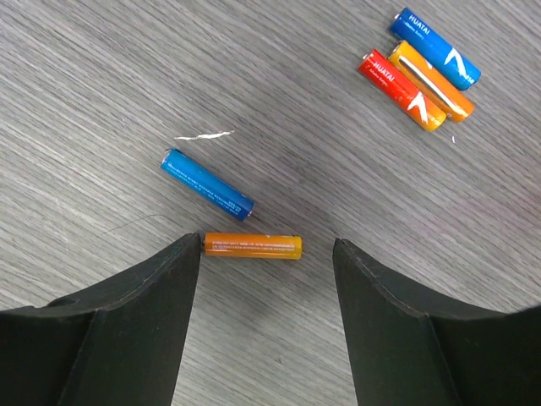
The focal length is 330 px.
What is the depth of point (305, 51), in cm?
14.1
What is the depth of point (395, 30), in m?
0.138
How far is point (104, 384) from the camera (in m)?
0.070
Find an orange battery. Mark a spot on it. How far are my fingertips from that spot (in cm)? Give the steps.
Where the fingertips would meet: pixel (265, 242), depth ≈ 14.9 cm
Orange battery: pixel (407, 59), depth ≈ 13.5 cm
Forward = object depth − fingertip depth = 13.5 − 14.9 = -1.4 cm
Right of the fingertips ≈ 5.8 cm
Down from the fingertips ≈ -7.7 cm
Straight-line distance = √(forward² + right² + down²) = √((-1.4)² + 5.8² + (-7.7)²) = 9.7 cm
